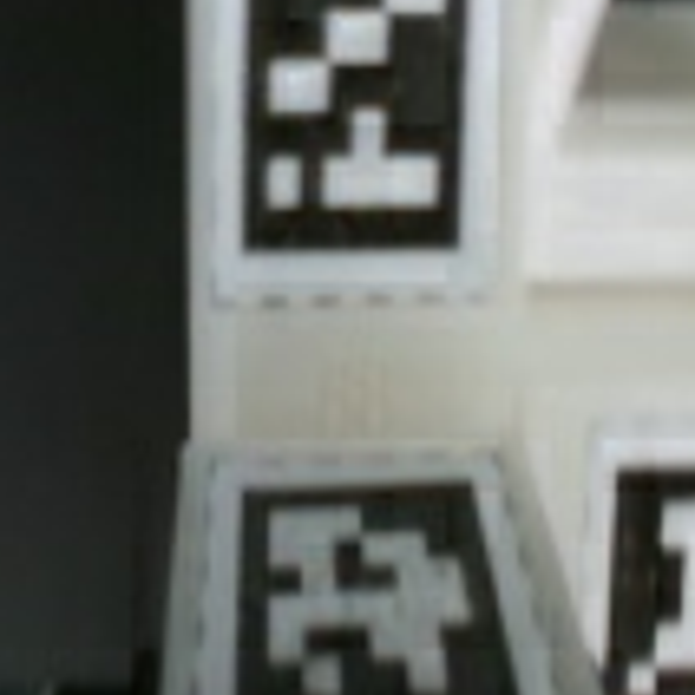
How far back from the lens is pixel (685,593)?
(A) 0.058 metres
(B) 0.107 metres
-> B
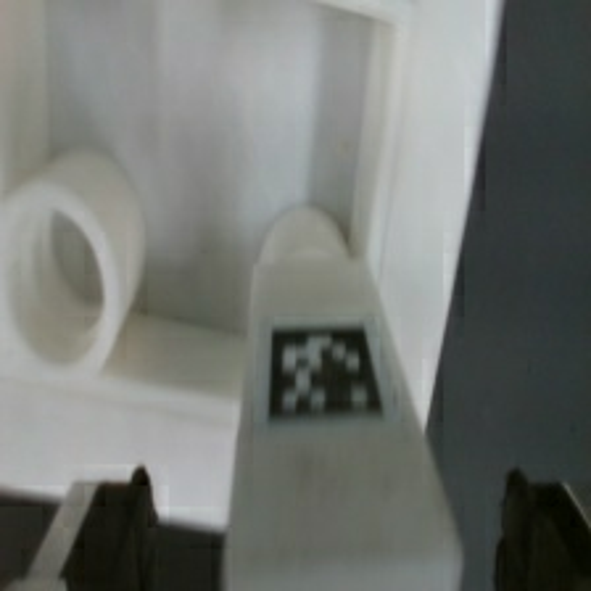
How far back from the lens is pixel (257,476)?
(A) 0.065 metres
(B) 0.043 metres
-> A
